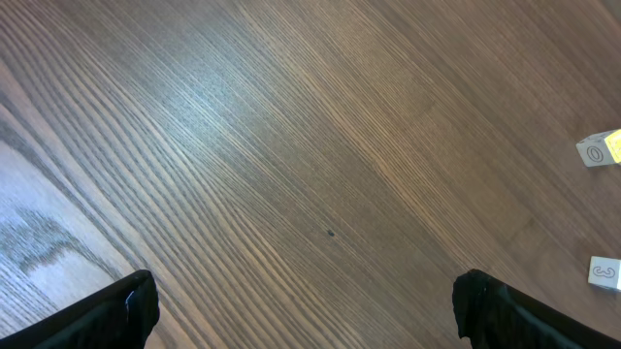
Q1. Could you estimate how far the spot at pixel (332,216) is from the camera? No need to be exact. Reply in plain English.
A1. The z-distance from the camera to the spot at pixel (332,216) is 12 in.

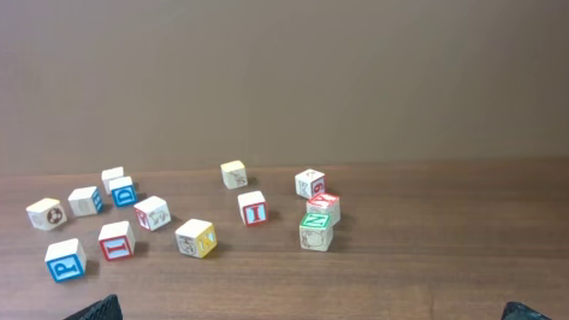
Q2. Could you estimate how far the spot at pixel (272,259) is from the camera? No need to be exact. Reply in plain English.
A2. The z-distance from the camera to the spot at pixel (272,259) is 16 in.

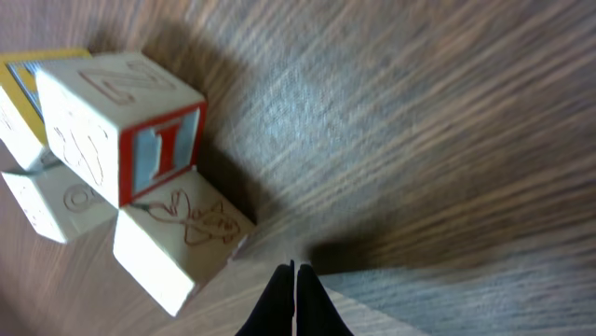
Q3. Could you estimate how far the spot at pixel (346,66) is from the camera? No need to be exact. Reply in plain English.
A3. The z-distance from the camera to the spot at pixel (346,66) is 3 in.

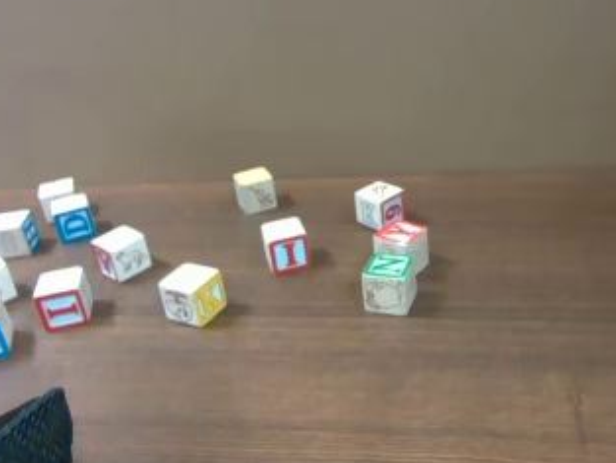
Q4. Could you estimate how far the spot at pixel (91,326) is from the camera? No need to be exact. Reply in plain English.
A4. The z-distance from the camera to the spot at pixel (91,326) is 18 in.

